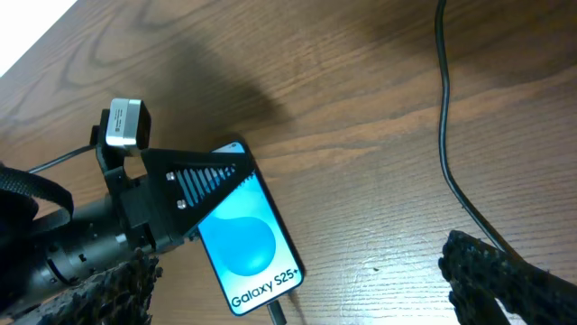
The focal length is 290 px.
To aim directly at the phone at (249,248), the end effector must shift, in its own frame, down.
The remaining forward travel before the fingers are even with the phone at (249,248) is 16 centimetres.
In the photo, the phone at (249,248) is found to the left of the gripper.
